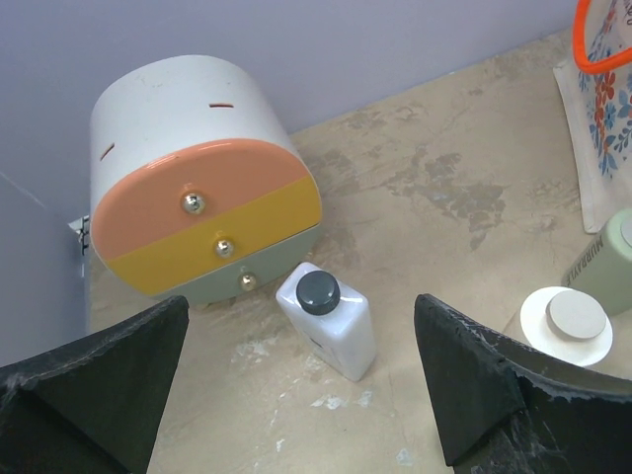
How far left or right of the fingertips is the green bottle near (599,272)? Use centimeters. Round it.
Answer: right by 29 cm
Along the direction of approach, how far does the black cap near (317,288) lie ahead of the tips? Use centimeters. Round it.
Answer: 10 cm
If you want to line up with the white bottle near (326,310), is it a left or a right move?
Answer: right
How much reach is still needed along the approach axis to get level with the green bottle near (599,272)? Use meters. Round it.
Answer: 0.15 m
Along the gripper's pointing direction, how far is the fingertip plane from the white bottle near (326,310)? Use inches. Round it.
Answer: 3 in
